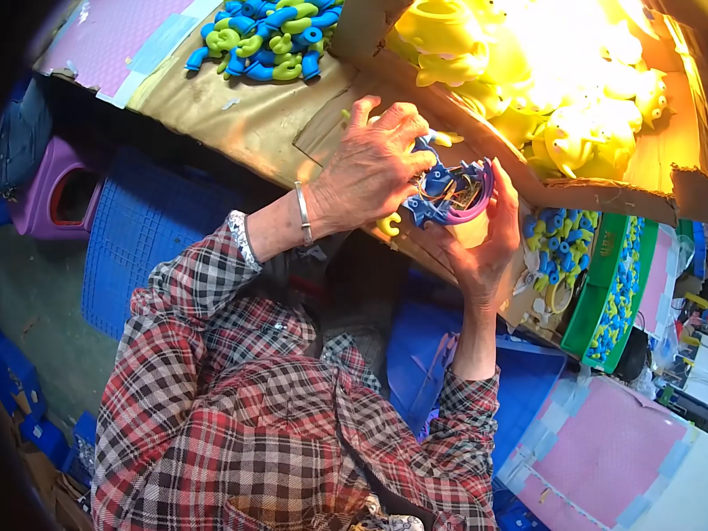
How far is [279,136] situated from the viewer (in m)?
0.287

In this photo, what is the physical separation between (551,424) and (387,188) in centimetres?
98.3

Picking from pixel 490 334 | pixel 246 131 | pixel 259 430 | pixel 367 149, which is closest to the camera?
pixel 259 430

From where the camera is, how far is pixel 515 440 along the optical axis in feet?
2.082

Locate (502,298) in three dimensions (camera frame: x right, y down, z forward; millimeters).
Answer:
(258, 56, 422)

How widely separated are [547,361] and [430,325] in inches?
18.68

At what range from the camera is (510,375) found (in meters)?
0.739

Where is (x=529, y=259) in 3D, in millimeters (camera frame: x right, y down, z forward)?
(316, -14, 417)

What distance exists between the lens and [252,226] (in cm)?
24.2

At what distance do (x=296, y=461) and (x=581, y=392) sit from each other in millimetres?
951

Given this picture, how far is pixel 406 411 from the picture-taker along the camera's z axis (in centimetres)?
53.3

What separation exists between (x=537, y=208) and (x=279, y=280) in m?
0.515

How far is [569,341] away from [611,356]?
33.2cm

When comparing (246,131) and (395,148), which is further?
(246,131)

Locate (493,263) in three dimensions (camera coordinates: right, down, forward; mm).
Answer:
(148, -3, 262)

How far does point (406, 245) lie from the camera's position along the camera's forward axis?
14.08 inches

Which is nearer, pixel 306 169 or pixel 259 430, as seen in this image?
pixel 259 430

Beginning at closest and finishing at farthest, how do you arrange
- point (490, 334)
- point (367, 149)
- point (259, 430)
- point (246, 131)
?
point (259, 430), point (367, 149), point (246, 131), point (490, 334)

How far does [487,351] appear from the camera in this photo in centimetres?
31.3

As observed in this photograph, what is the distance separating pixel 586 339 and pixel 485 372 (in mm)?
370

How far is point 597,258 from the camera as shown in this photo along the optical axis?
1.490 ft

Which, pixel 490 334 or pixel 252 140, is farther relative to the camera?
pixel 490 334

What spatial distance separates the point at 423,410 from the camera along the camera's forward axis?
1.633 feet
